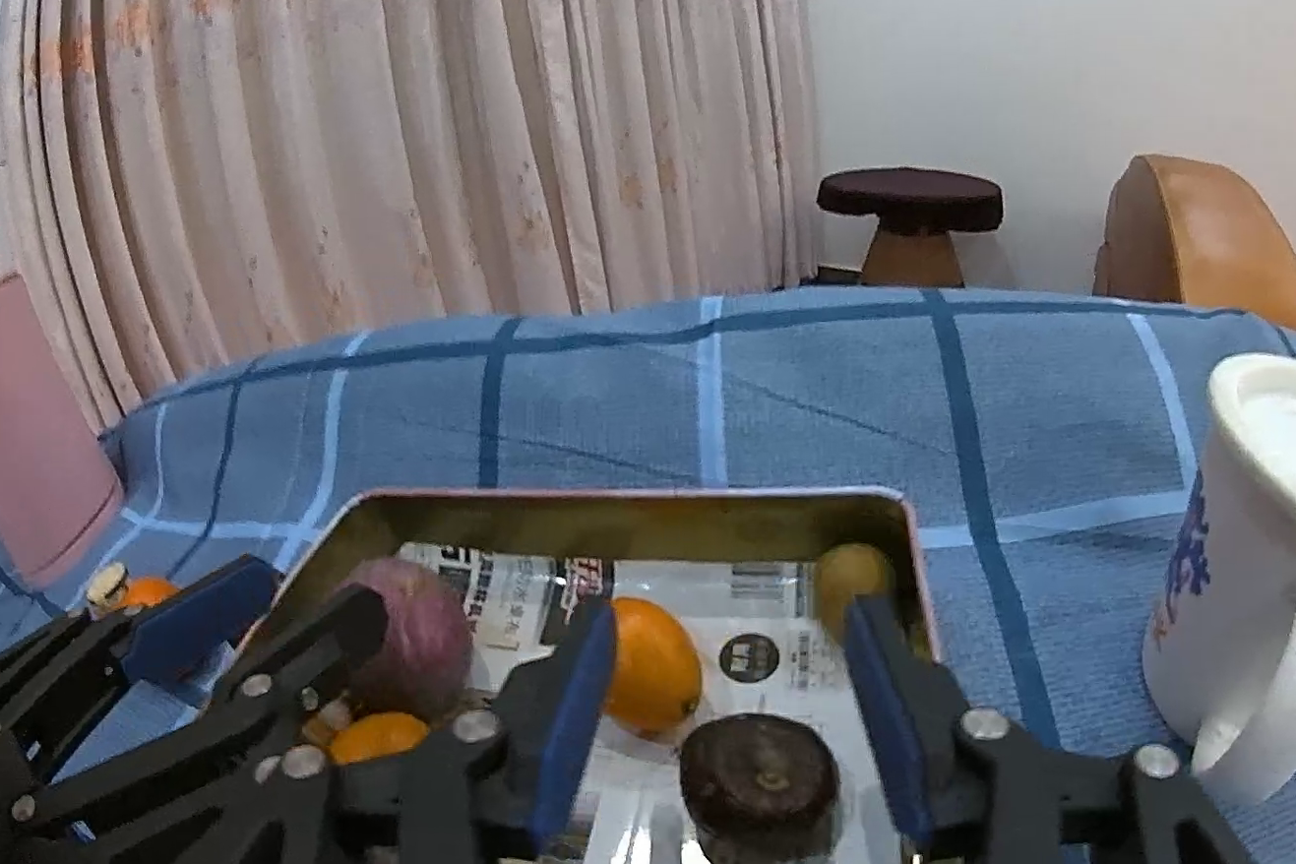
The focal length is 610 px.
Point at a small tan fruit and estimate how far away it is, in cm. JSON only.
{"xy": [851, 574], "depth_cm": 17.3}
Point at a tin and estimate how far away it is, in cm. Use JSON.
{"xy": [635, 511], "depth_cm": 19.5}
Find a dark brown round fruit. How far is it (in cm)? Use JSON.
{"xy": [757, 794], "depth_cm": 12.1}
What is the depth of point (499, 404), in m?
0.268
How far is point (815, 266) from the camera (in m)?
2.468
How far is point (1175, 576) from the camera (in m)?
0.138
